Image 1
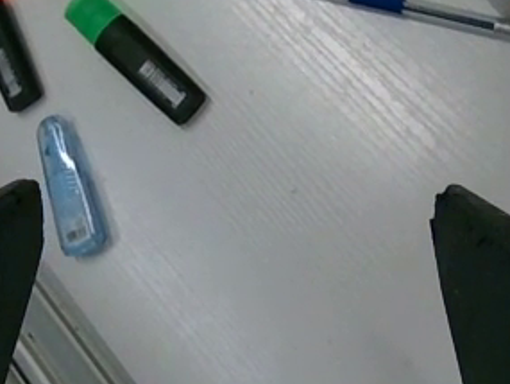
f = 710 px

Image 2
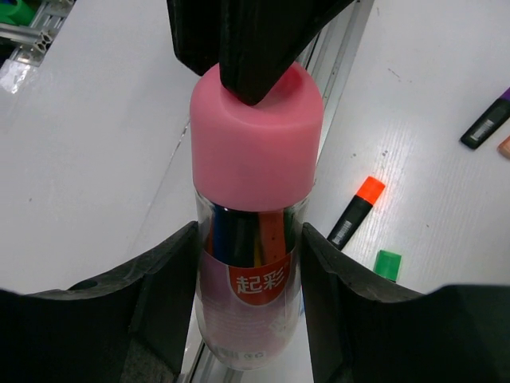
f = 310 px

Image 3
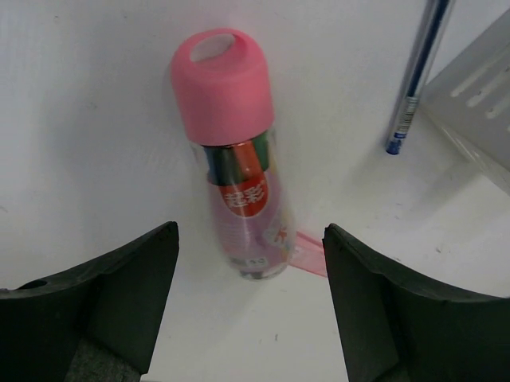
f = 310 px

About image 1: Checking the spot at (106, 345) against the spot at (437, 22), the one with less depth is the spot at (437, 22).
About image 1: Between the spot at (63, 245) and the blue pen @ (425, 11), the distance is 235 mm.
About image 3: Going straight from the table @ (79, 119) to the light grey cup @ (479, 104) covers 196 mm.
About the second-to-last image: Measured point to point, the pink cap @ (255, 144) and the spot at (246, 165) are 7 mm apart.
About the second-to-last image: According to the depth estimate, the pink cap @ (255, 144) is 83 mm from the camera.
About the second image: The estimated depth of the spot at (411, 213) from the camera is 400 mm.
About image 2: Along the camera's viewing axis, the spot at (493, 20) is 452 mm out.
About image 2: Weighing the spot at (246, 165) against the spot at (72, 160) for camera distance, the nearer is the spot at (246, 165).
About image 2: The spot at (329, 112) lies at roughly 462 mm from the camera.
